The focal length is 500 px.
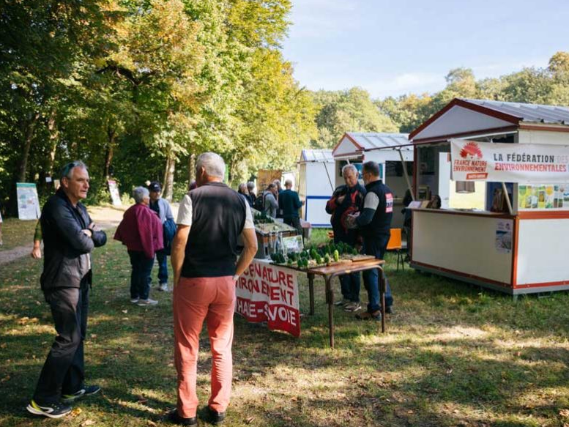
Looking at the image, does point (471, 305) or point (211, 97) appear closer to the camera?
point (471, 305)

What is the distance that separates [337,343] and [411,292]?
3079 millimetres

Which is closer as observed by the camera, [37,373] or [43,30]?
[37,373]

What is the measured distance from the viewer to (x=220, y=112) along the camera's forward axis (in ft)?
77.4

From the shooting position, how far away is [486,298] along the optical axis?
25.3ft

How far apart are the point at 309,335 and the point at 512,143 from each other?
4.18m

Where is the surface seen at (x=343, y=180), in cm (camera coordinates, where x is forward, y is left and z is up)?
(1645, -195, 109)

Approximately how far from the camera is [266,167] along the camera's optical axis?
44.5 meters

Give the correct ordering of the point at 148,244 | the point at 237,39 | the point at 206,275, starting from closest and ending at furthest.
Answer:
the point at 206,275 < the point at 148,244 < the point at 237,39

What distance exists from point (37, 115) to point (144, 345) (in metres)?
19.8

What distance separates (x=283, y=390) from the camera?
4.45 metres

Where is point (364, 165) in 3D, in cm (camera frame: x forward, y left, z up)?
(650, -105, 62)

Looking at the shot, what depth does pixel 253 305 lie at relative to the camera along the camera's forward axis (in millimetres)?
6329

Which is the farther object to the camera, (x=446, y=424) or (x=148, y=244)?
(x=148, y=244)

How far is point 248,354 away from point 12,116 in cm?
1913

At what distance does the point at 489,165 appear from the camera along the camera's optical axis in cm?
724

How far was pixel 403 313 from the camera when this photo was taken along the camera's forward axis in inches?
275

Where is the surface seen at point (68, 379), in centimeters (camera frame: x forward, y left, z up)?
(414, 179, -137)

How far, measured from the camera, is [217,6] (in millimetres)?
24256

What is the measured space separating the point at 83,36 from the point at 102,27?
0.54 m

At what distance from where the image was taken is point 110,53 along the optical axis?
43.1ft

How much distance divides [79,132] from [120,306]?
2184 centimetres

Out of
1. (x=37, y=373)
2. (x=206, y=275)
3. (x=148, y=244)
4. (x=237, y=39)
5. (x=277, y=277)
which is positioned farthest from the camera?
(x=237, y=39)
